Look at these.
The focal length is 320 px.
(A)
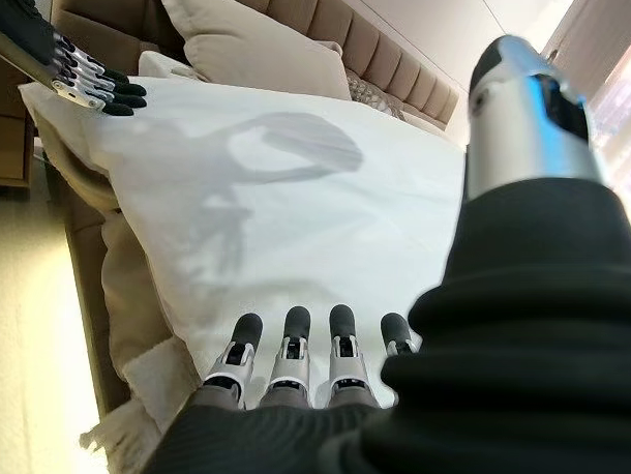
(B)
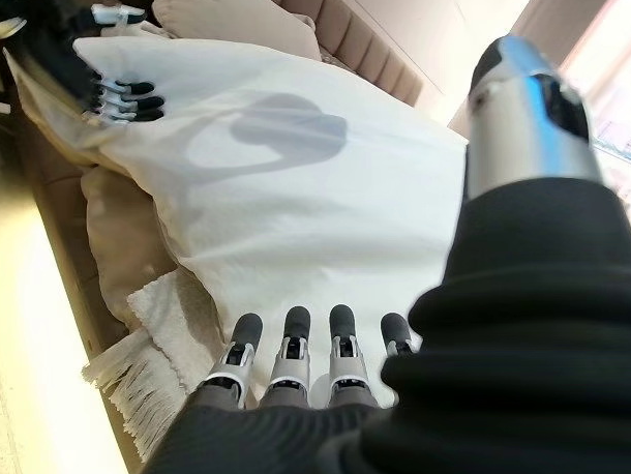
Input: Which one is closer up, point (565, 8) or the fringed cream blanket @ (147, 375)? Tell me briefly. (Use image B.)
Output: It's the fringed cream blanket @ (147, 375).
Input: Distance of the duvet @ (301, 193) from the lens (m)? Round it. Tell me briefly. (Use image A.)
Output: The camera is 0.31 metres from the duvet @ (301, 193).
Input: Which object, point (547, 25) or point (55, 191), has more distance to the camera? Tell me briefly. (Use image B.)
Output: Point (547, 25) is further away.
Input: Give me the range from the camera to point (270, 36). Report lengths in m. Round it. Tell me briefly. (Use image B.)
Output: 1.01 metres, roughly.
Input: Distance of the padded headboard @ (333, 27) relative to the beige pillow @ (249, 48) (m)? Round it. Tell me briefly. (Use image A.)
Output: Around 0.60 metres, point to point.
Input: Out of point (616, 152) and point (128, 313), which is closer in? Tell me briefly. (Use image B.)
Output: Point (128, 313) is nearer.
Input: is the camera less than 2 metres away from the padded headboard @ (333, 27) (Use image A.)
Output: Yes.
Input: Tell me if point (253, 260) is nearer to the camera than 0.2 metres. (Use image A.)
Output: No.
